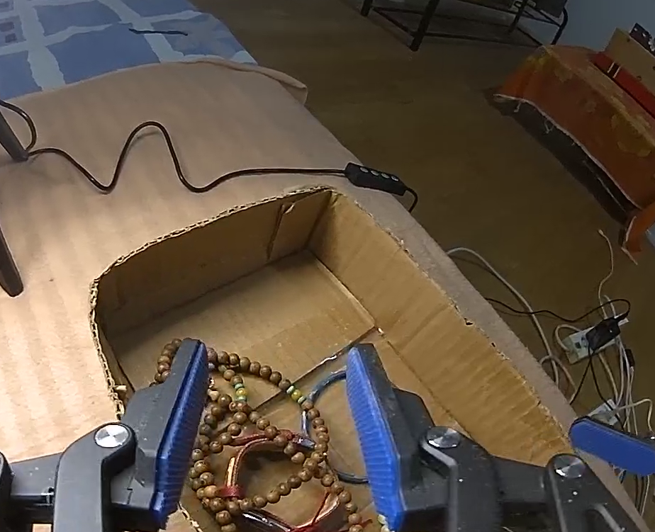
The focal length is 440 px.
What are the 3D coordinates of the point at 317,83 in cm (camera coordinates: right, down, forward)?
(-1.8, -51.3, 116.2)

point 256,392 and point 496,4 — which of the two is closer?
point 256,392

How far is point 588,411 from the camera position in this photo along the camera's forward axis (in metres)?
0.71

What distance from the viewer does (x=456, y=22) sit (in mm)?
2037

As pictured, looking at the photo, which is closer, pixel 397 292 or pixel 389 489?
pixel 389 489

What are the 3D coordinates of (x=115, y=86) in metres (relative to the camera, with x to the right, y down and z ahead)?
(-0.213, -0.183, 0.381)

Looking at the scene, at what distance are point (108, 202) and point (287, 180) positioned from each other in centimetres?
15.1

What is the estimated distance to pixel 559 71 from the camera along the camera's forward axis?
4.004 ft

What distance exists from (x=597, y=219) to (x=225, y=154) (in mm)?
1269

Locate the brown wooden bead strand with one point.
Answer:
[273,475]

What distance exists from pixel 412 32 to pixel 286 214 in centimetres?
162.1

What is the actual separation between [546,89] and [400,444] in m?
1.55

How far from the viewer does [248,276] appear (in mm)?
285

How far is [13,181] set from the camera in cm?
27.8

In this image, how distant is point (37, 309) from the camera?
229mm

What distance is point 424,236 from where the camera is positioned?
1.283ft

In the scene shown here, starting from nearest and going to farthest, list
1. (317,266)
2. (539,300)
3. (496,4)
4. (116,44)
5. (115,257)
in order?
(115,257) < (317,266) < (116,44) < (539,300) < (496,4)

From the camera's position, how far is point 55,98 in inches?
13.61
